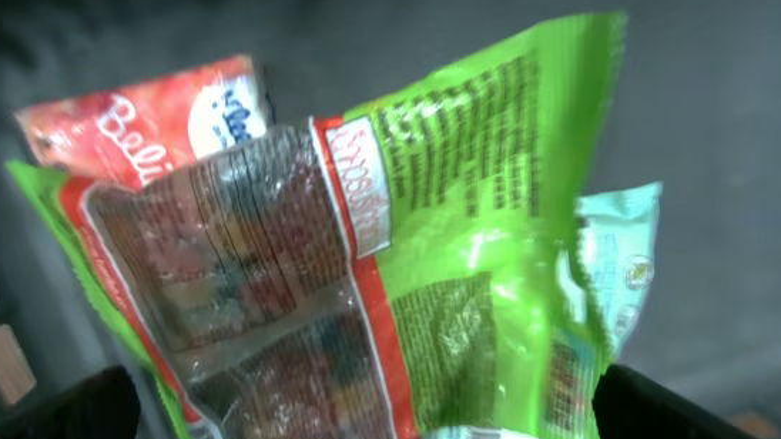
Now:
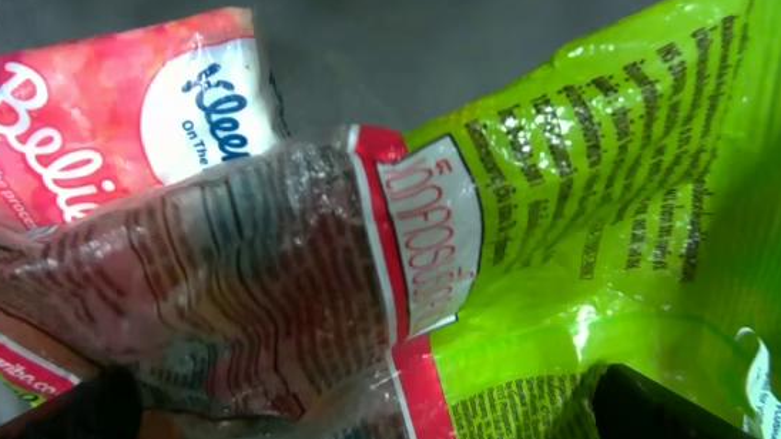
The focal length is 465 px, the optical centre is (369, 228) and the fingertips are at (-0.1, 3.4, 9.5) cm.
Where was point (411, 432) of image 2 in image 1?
[365, 319]
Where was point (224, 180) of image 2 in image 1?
[241, 150]
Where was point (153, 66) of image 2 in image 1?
[194, 93]
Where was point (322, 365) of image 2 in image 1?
[309, 275]
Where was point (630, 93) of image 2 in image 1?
[464, 97]
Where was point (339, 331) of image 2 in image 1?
[314, 244]
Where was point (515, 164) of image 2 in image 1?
[401, 133]
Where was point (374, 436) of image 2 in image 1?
[342, 325]
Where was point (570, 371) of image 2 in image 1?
[465, 276]
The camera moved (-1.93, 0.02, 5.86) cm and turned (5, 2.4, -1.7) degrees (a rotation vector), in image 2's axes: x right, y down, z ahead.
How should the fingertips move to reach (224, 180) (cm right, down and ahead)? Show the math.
Match in image 1: (241, 150)
Lens distortion: small
Corrected for the turn = (241, 150) rotated by (-5, -2.4, 1.7) degrees = (223, 186)
Disparity in y = 186 - 180 = 6 px, too small to triangulate
Estimated depth ~ 7.7 cm
Right of the camera = (x - centre x) * depth / focal length = (224 - 369) * 7.7 / 465 = -2.4 cm
Down from the camera = (y - centre y) * depth / focal length = (180 - 228) * 7.7 / 465 = -0.8 cm
From the fingertips = (right, down, depth) - fingertips = (-2.4, -0.8, 7.7) - (-0.1, 3.4, 9.5) = (-2.3, -4.2, -1.8) cm
Would the fingertips close on that exact spot? no
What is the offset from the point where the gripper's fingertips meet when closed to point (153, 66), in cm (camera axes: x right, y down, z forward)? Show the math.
Match in image 1: (194, 93)
Lens distortion: small
Corrected for the turn = (194, 93) rotated by (-5, -2.4, 1.7) degrees = (179, 129)
Disparity in y = 129 - 66 = 63 px
Pixels from centre = 129 - 228 = -99 px
Depth = (focal length * move down - pixels from centre * move ahead) / disparity = (465 * 0.02 - (-99) * 5.86) / 63 = (9.3 - (-580.14)) / 63 = 589.44 / 63 = 9.4 cm
Right of the camera = (x - centre x) * depth / focal length = (153 - 369) * 9.4 / 465 = -4.4 cm
Down from the camera = (y - centre y) * depth / focal length = (66 - 228) * 9.4 / 465 = -3.3 cm
From the fingertips = (right, down, depth) - fingertips = (-4.4, -3.3, 9.4) - (-0.1, 3.4, 9.5) = (-4.3, -6.7, -0.1) cm
Would the fingertips close on that exact spot? no
